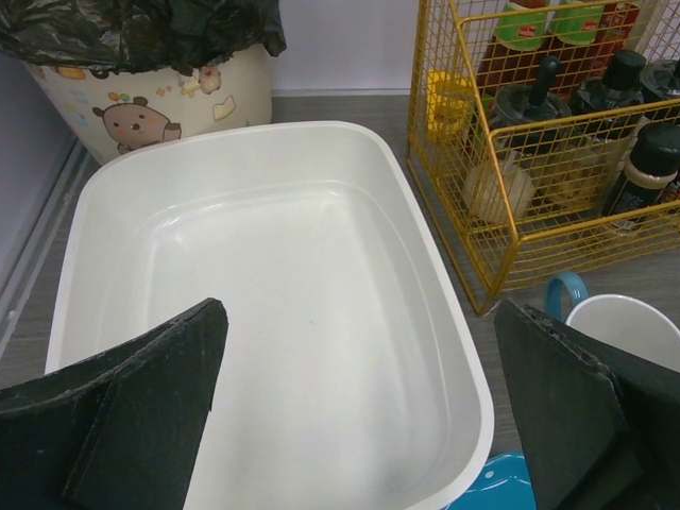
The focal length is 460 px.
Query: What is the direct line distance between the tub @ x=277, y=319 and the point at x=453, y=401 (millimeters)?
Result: Estimated: 169 mm.
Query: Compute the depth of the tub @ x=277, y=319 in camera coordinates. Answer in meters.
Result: About 0.411 m from the camera.
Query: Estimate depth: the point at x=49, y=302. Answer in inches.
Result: The depth is 17.3 in.
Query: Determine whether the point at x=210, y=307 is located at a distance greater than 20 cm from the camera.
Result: no
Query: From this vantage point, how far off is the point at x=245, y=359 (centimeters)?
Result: Roughly 39.0 cm from the viewpoint.
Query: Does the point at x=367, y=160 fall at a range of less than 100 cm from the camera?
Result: yes
